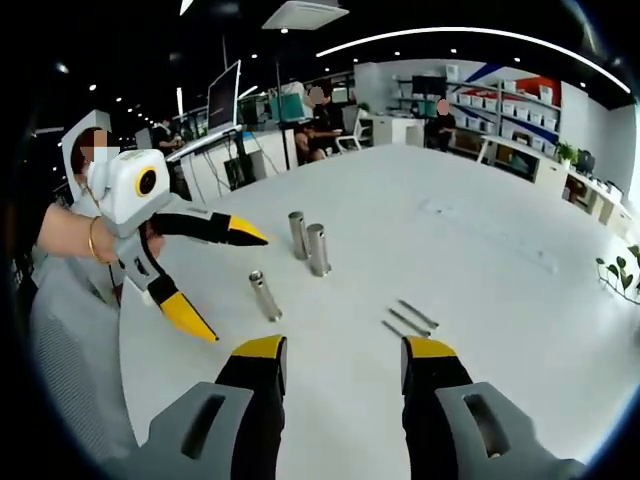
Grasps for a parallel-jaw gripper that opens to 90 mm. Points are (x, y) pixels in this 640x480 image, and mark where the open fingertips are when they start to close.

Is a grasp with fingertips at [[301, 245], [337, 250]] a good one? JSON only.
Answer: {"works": true}

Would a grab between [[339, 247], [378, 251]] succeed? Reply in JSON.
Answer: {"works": false, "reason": "misses"}

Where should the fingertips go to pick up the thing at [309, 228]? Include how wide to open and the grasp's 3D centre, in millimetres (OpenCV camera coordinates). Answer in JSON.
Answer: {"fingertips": [[301, 252], [335, 247]], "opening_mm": 41, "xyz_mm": [-17, 7, 251]}

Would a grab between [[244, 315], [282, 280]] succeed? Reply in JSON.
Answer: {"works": true}

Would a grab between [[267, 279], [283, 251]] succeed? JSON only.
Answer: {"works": false, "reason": "misses"}

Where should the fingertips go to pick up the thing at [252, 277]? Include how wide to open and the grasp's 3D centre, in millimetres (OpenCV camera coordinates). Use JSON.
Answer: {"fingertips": [[256, 316], [271, 280]], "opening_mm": 47, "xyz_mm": [-67, 52, 196]}

